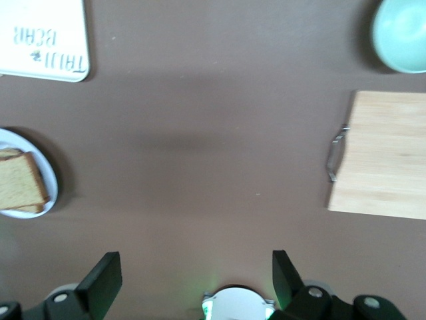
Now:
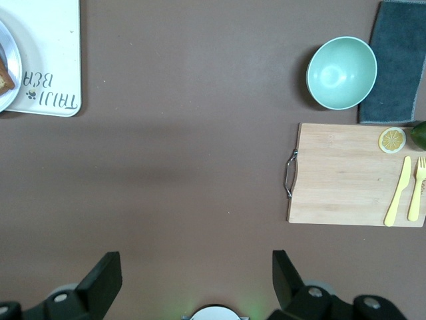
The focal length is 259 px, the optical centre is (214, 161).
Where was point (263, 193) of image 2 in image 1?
[300, 175]
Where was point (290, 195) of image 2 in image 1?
[333, 178]
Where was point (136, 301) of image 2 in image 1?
[158, 274]
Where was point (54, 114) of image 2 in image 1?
[61, 79]
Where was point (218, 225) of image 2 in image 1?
[245, 207]
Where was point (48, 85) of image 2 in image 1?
[53, 44]
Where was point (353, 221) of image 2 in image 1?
[412, 214]
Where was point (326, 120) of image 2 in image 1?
[394, 87]
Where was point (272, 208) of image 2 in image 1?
[310, 192]
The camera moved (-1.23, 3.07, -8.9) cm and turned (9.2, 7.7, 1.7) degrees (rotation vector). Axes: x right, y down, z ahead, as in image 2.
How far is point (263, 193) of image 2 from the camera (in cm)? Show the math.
In image 1: (300, 175)
Lens distortion: small
Corrected for the turn = (300, 175) rotated by (-9.2, -7.7, -1.7) degrees = (265, 214)
Shift in y = 214 - 193 = 21 px
Pixels from centre = 214 - 161 = 53 px
Depth = (focal length * move down - pixels from centre * move ahead) / shift = (259 * 3.07 - 53 * (-8.9)) / 21 = (795.13 - (-471.7)) / 21 = 1266.83 / 21 = 60.3 cm
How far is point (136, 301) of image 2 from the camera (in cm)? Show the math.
In image 1: (158, 274)
Lens distortion: small
Corrected for the turn = (158, 274) rotated by (-9.2, -7.7, -1.7) degrees = (118, 336)
Shift in y = 336 - 301 = 35 px
Pixels from centre = 336 - 161 = 175 px
Depth = (focal length * move down - pixels from centre * move ahead) / shift = (259 * 3.07 - 175 * (-8.9)) / 35 = (795.13 - (-1557.5)) / 35 = 2352.63 / 35 = 67.2 cm
